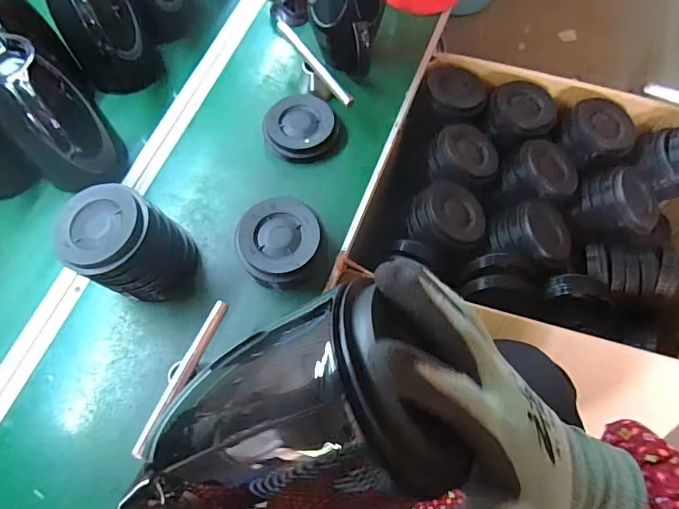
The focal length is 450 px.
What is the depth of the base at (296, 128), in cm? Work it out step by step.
Edges: (262, 128), (340, 128)
Physical span ≈ 12.7 cm
Span in the image = 340 − 262 = 78 px
Distance from the camera = focal length × physical span / span in the image = 450 × 12.7 / 78 = 73.3 cm
